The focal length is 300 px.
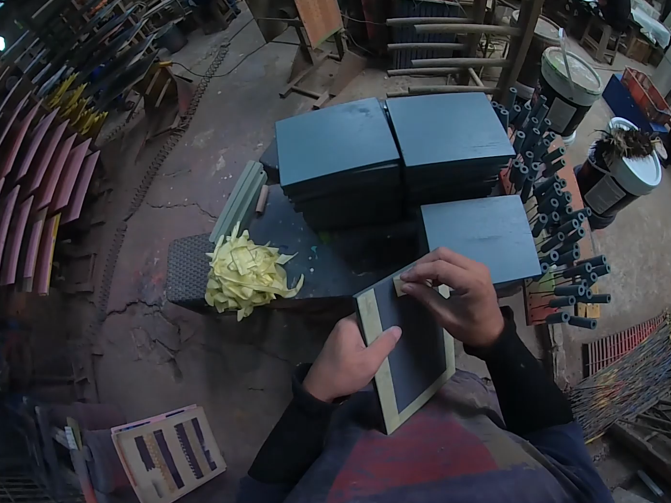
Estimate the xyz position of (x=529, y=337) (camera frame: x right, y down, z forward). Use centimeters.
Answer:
(102.1, 44.1, 126.1)

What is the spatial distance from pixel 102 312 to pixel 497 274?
268.7 cm

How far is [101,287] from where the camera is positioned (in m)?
1.930

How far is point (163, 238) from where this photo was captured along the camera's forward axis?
6.386 feet

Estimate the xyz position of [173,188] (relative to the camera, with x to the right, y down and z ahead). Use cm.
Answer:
(-129.8, -51.2, 209.4)

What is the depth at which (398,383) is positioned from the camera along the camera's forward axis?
32.6 cm

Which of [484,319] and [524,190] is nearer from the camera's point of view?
[484,319]

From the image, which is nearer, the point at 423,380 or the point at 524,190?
the point at 423,380

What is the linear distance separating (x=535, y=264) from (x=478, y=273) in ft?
0.913

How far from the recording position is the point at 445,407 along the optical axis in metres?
0.360

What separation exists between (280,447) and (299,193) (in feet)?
1.360

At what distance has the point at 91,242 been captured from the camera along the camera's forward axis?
6.746ft

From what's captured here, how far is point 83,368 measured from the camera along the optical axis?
1696 millimetres

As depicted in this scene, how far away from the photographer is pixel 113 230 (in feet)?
6.769

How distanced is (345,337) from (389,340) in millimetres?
46

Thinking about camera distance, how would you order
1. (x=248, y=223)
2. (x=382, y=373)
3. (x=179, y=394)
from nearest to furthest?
1. (x=382, y=373)
2. (x=248, y=223)
3. (x=179, y=394)

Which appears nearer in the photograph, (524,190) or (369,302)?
(369,302)

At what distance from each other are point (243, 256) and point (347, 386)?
398 millimetres

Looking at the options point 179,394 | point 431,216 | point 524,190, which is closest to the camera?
point 431,216

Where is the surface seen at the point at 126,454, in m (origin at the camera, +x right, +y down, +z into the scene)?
(-0.949, 0.932, 0.857)

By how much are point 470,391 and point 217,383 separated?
1.528 meters

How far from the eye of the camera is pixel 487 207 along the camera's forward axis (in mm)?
487

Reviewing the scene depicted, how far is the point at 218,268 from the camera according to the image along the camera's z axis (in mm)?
576
